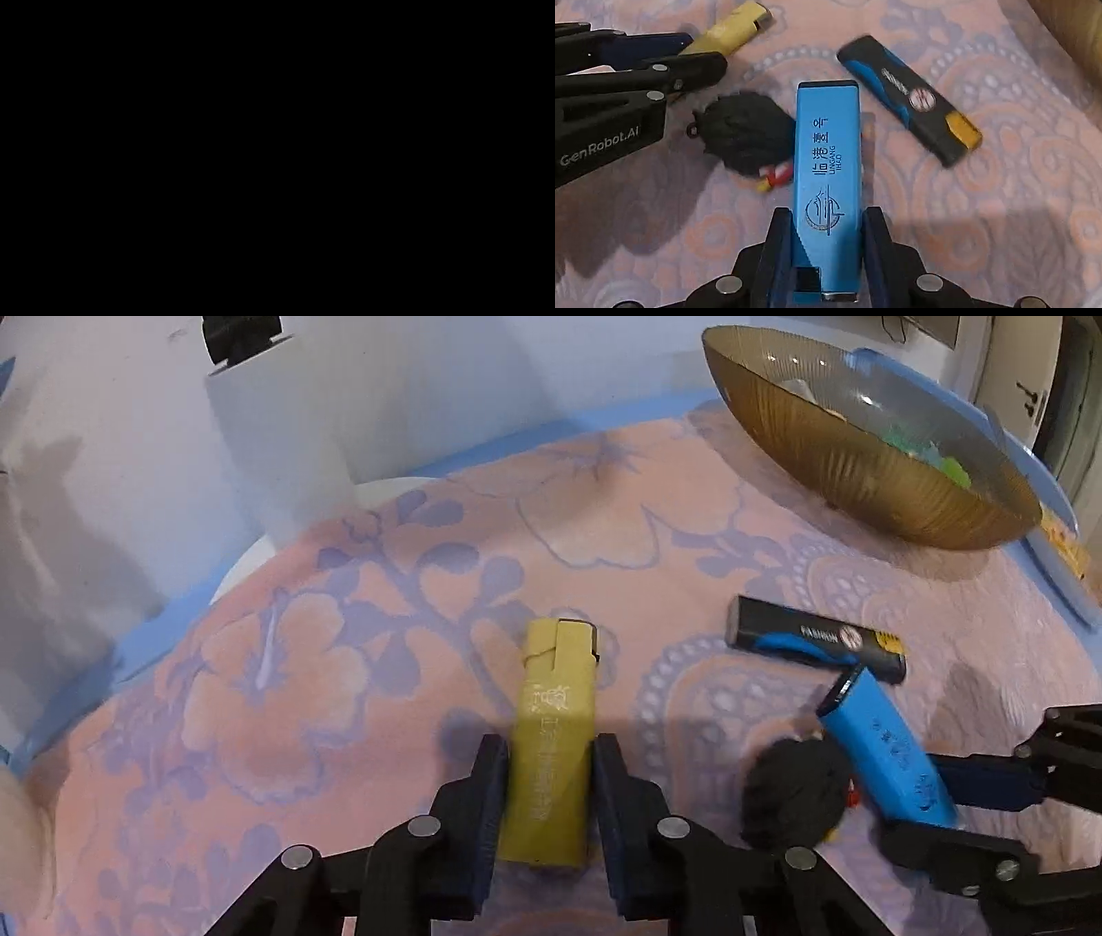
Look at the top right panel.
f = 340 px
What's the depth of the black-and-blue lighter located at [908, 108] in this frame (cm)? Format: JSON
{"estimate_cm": 14.3}
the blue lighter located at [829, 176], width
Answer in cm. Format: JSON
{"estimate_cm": 2.3}
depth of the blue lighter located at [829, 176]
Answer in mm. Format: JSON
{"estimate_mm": 117}
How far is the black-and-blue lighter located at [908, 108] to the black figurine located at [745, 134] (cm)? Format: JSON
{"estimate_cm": 6.9}
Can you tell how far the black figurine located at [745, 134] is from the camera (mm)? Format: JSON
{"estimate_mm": 130}
